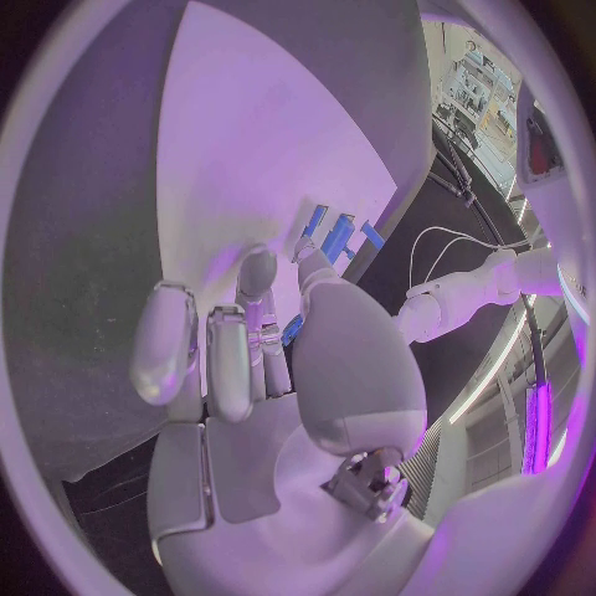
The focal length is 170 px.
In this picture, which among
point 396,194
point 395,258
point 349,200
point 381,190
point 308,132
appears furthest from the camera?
point 395,258

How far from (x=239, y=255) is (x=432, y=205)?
31.64 inches

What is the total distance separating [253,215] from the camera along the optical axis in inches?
4.26

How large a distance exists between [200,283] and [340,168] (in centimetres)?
14.5

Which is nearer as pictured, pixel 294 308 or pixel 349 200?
pixel 349 200

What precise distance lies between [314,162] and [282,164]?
0.03m

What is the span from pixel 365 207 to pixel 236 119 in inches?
8.79

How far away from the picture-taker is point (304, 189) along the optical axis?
0.12 meters

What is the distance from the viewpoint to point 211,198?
0.08 metres

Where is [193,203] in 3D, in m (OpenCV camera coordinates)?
(-0.052, -0.040, 0.074)

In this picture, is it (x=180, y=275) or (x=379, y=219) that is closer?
(x=180, y=275)

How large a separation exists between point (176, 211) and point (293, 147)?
0.251 feet

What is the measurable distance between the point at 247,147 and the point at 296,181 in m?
0.05

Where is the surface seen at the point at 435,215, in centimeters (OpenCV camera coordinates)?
(60.8, -27.8, 52.6)

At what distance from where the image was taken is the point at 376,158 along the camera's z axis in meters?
0.16

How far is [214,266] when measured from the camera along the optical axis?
112 millimetres

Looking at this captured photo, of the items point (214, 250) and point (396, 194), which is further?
point (396, 194)

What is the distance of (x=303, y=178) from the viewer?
0.12m

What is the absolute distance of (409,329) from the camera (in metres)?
0.33

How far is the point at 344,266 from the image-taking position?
1.177ft

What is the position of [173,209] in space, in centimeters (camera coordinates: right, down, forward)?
(-6.0, -3.6, 6.8)

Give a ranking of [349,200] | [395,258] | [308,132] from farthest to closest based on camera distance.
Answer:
1. [395,258]
2. [349,200]
3. [308,132]

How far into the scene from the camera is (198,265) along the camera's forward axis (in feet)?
0.33
